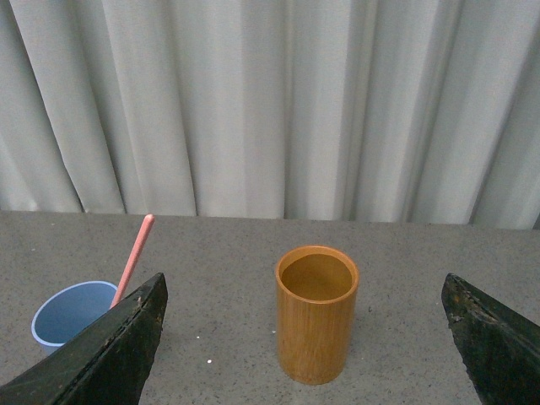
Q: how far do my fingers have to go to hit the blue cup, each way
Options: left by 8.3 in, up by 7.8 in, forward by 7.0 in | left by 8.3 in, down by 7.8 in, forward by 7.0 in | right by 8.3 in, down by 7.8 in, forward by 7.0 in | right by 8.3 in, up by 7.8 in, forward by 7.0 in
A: left by 8.3 in, down by 7.8 in, forward by 7.0 in
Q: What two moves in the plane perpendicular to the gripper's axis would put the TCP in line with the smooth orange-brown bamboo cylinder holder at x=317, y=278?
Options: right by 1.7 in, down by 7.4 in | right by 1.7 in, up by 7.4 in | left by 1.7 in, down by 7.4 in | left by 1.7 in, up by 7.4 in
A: right by 1.7 in, down by 7.4 in
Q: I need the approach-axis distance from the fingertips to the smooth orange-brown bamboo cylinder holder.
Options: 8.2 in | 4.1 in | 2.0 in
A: 8.2 in
